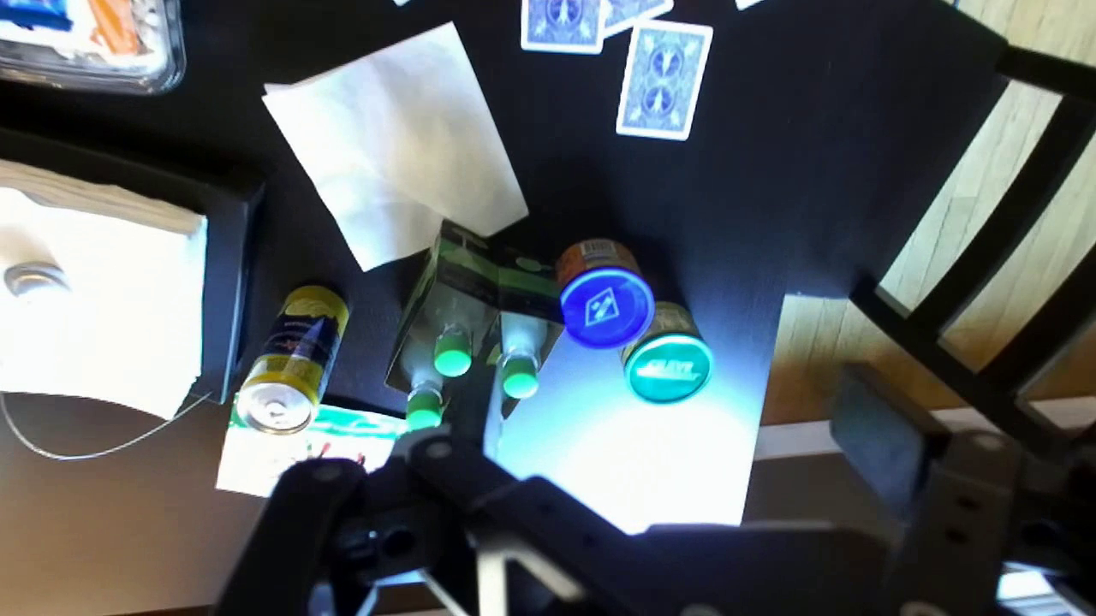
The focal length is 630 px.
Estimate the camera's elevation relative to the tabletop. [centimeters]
Roughly 51.5 cm
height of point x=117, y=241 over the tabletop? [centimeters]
Roughly 8.9 cm
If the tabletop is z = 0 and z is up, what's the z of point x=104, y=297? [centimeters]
Roughly 9.1 cm
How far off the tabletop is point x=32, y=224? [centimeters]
Roughly 9.0 cm
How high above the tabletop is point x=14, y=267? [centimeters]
Roughly 9.9 cm
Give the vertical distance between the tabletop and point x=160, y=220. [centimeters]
Roughly 7.1 cm
